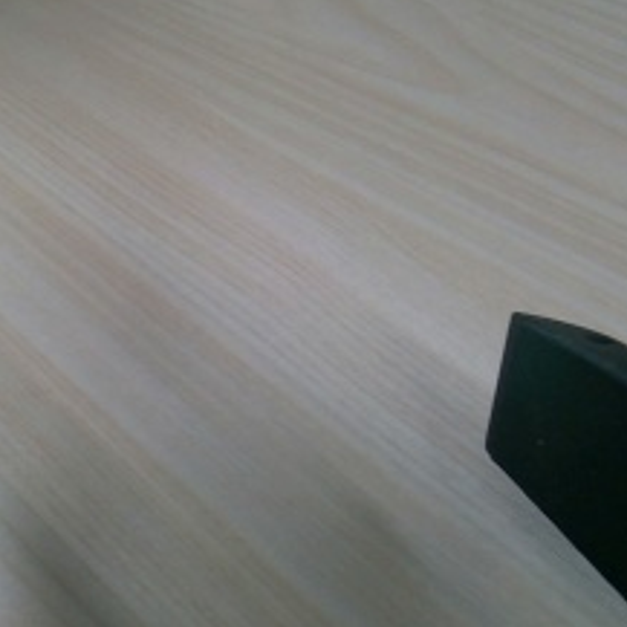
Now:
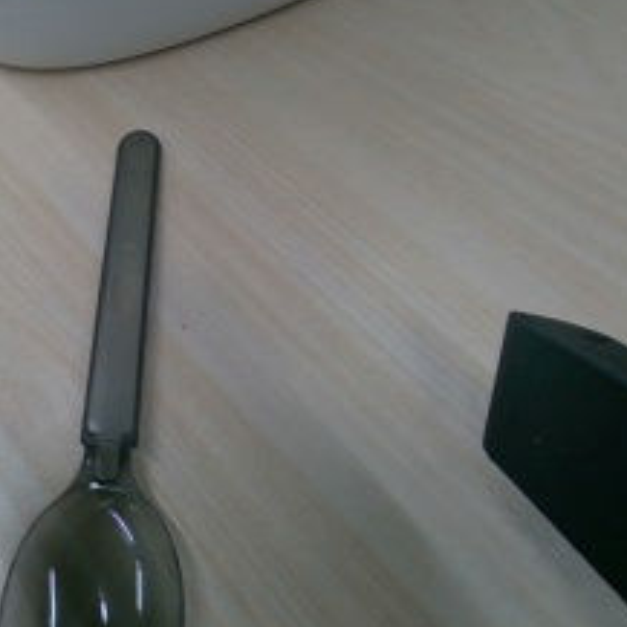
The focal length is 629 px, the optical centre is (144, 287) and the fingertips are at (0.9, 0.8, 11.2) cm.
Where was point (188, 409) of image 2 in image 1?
out of view
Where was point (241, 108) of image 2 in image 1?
out of view
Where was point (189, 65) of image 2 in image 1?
out of view
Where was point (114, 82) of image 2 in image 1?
out of view
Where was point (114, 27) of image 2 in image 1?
out of view
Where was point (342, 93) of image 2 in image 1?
[66, 23]
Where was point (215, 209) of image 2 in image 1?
out of view
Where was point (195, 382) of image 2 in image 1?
out of view
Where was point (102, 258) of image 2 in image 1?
out of view
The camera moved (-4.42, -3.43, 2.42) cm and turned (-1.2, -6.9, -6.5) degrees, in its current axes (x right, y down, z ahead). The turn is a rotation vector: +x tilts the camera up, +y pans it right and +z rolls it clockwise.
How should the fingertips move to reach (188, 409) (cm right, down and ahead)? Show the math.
Match in image 1: out of view, so can't triangulate
Depth by eye ≈ 12.6 cm
Right of the camera = (x - centre x) · depth / focal length = (188 - 144) · 12.6 / 629 = 0.9 cm
Down from the camera = (y - centre y) · depth / focal length = (409 - 287) · 12.6 / 629 = 2.4 cm
Offset = (right, down, depth) - fingertips = (0.9, 2.4, 12.6) - (0.9, 0.8, 11.2) = (0.0, 1.6, 1.4) cm
Is that point where the fingertips would close? no
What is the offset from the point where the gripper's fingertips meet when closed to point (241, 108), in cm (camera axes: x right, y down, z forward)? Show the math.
Match in image 1: out of view, so can't triangulate
Depth by eye ≈ 16.7 cm
Right of the camera = (x - centre x) · depth / focal length = (241 - 144) · 16.7 / 629 = 2.6 cm
Down from the camera = (y - centre y) · depth / focal length = (108 - 287) · 16.7 / 629 = -4.8 cm
Offset = (right, down, depth) - fingertips = (2.6, -4.8, 16.7) - (0.9, 0.8, 11.2) = (1.7, -5.6, 5.5) cm
Is that point where the fingertips would close? no
